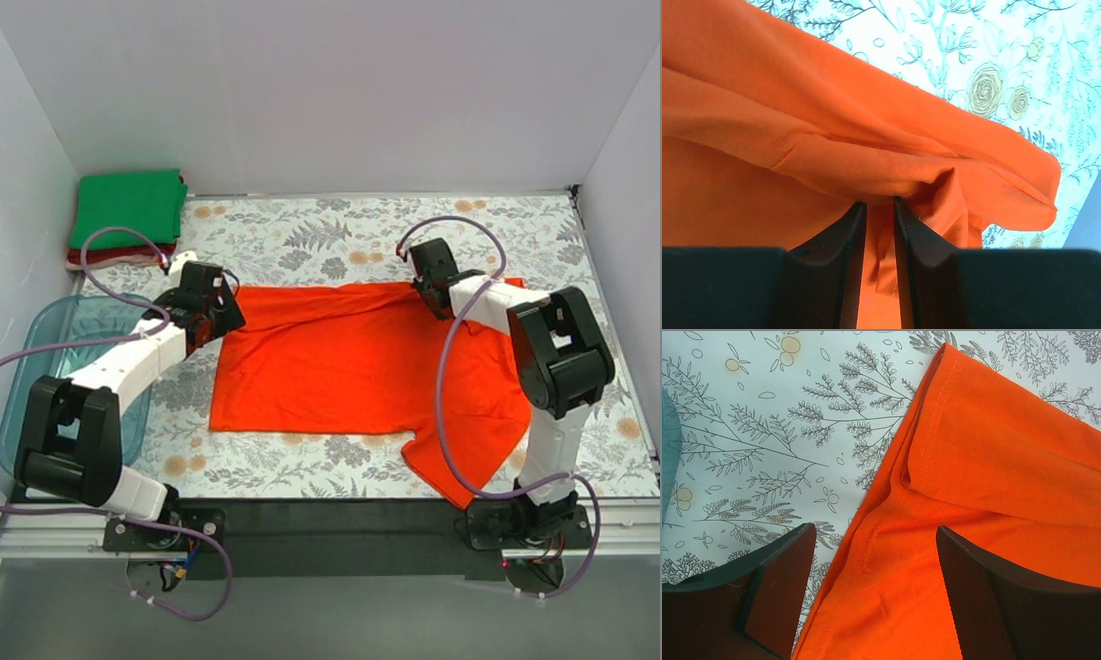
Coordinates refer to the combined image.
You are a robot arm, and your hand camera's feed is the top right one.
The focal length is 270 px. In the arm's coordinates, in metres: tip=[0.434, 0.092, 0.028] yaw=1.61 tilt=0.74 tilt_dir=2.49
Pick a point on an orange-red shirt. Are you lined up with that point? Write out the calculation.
Orange-red shirt: pixel (867, 158)
Going straight down, the gripper lands at: (879, 202)
Gap right in the image ≈ -0.009 m
Gap up in the image ≈ 0.028 m
Image right, in the arm's axes = (cos(yaw), sin(yaw)) = (cos(1.61), sin(1.61)) = (-0.039, 0.999)
Image up, in the arm's axes = (-sin(yaw), cos(yaw)) = (-0.999, -0.039)
Move = gap right · image right + gap up · image up = -0.009 · (-0.039, 0.999) + 0.028 · (-0.999, -0.039) = (-0.028, -0.010) m
New position = tip + move = (0.434, 0.092) + (-0.028, -0.010) = (0.406, 0.082) m
Distance to move = √((-0.028)² + (-0.010)²) = 0.030 m
Lined up (within 0.02 m)? 0.030 ≥ 0.02, so no
